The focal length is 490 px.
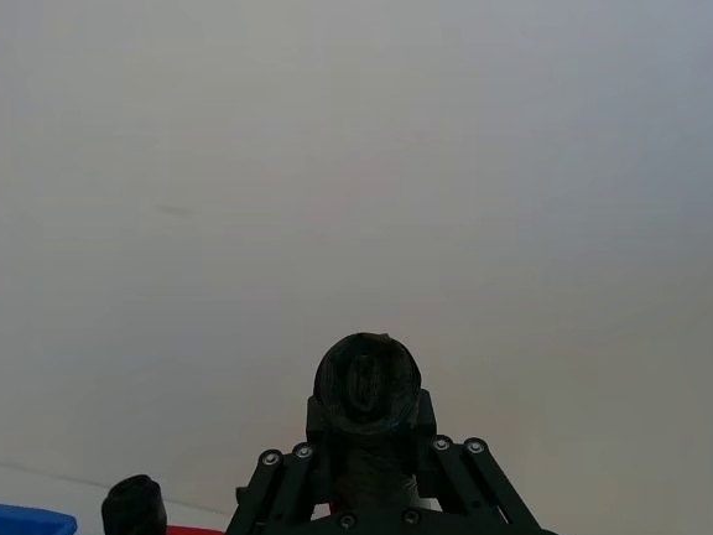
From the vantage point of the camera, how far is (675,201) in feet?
1.172

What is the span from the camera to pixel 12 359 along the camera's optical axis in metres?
0.605

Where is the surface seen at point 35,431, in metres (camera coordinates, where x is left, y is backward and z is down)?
(0.414, -0.629, 0.212)

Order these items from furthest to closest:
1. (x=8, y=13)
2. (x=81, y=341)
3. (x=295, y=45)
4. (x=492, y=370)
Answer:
(x=81, y=341)
(x=8, y=13)
(x=492, y=370)
(x=295, y=45)

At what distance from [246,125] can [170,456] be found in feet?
1.294

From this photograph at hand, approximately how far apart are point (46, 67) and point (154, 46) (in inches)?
5.13

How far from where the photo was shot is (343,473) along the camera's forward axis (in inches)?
5.74

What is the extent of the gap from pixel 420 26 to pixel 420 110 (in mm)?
64

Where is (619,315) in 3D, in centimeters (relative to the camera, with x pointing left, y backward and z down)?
(-21.2, -39.1, 3.8)

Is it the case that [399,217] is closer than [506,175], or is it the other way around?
[506,175]

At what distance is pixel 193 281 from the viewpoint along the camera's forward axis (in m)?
0.500

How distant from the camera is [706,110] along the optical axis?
1.105ft

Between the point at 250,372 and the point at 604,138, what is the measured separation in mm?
390

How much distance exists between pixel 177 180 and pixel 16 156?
0.202 metres

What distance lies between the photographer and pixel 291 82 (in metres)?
0.417

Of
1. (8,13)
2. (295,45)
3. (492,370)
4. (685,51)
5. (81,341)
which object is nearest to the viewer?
(685,51)

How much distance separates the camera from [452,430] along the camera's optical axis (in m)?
0.461

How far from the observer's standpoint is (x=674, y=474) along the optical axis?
41.2 centimetres

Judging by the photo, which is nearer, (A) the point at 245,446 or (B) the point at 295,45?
(B) the point at 295,45

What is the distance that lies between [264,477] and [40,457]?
26.15 inches

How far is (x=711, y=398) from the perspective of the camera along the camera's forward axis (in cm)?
38.7

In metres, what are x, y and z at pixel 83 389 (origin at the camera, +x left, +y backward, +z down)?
(0.327, -0.585, 0.146)

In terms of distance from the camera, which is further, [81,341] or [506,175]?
[81,341]
